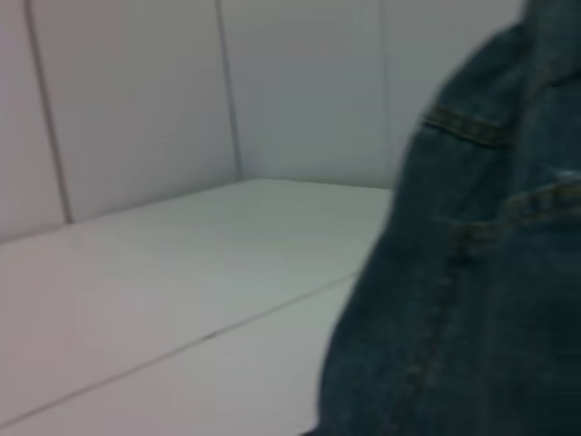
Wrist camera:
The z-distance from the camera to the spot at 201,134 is 1065 millimeters.
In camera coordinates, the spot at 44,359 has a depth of 434 millimeters.
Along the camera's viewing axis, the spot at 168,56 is 999 millimeters out.
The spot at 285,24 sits 991 millimeters from the camera.
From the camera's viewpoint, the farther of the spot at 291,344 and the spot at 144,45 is the spot at 144,45.
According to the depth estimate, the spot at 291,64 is 1007 millimeters from the camera.
